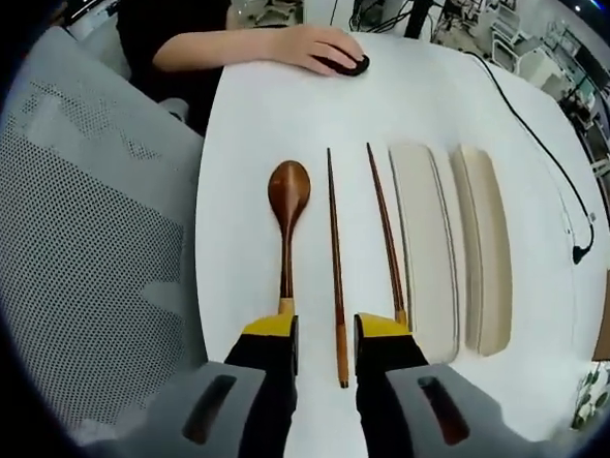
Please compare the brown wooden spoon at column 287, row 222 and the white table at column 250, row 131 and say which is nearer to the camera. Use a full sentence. Of the brown wooden spoon at column 287, row 222 and the white table at column 250, row 131, the shallower in depth is the brown wooden spoon.
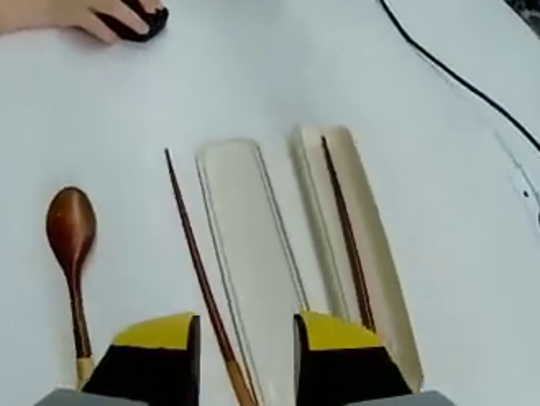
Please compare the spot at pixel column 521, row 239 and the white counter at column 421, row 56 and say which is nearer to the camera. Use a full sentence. Of the spot at pixel column 521, row 239 and the white counter at column 421, row 56, the shallower in depth is the spot at pixel column 521, row 239.
